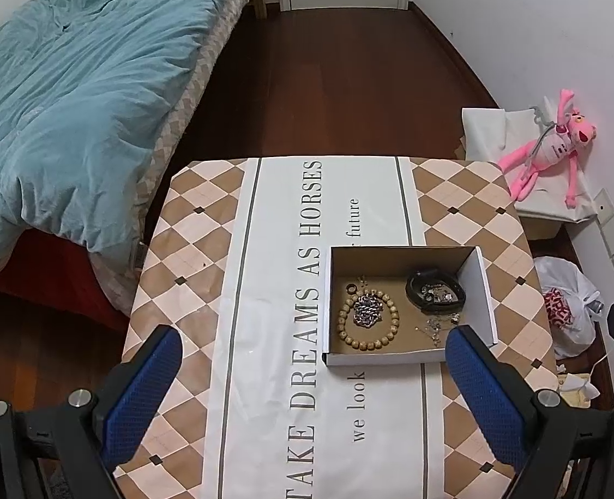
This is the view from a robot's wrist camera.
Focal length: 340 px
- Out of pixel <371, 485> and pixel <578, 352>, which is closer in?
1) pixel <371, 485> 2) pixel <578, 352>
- 1
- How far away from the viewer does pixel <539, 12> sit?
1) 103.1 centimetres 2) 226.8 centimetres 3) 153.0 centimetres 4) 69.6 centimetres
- 4
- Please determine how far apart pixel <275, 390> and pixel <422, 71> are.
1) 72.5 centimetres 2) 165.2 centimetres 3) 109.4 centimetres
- 2
